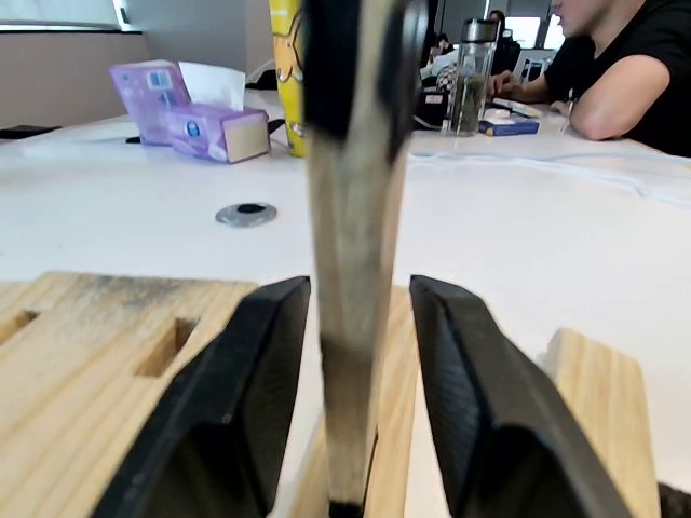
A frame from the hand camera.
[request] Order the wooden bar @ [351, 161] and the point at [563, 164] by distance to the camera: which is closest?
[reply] wooden bar @ [351, 161]
